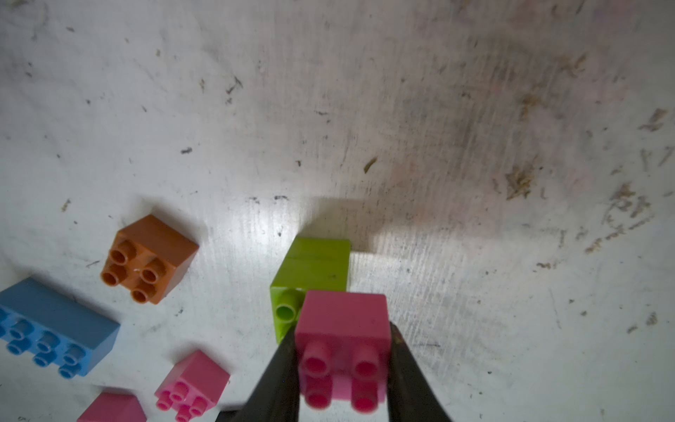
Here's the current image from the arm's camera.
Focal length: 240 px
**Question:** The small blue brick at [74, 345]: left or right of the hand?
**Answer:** left

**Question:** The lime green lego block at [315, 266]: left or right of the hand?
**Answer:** left

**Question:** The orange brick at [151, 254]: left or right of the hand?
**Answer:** left

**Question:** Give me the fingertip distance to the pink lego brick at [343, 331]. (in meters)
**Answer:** 0.021 m

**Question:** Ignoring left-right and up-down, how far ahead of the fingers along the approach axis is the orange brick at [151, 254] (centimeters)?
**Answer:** 3.5 cm

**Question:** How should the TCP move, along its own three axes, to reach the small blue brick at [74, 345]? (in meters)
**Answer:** 0.169 m left, 0.050 m down and 0.032 m forward

